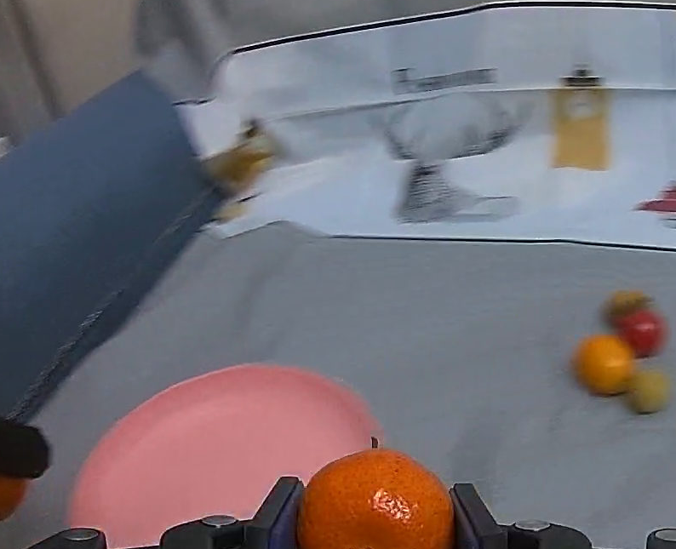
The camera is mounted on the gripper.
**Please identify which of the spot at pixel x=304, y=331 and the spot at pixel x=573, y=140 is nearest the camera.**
Out of the spot at pixel x=304, y=331 and the spot at pixel x=573, y=140, closest to the camera is the spot at pixel x=304, y=331.

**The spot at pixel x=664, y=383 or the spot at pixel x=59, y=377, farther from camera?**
In this photo, of the spot at pixel x=664, y=383 and the spot at pixel x=59, y=377, the more distant one is the spot at pixel x=59, y=377.

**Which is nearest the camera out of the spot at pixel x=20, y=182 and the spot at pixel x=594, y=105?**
For the spot at pixel x=20, y=182 versus the spot at pixel x=594, y=105, closer to the camera is the spot at pixel x=20, y=182.

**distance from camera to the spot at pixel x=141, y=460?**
In camera coordinates, the spot at pixel x=141, y=460 has a depth of 39.6 centimetres.

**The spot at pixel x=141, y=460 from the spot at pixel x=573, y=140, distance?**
In the real scene, the spot at pixel x=141, y=460 and the spot at pixel x=573, y=140 are separated by 50.7 centimetres, point to point.

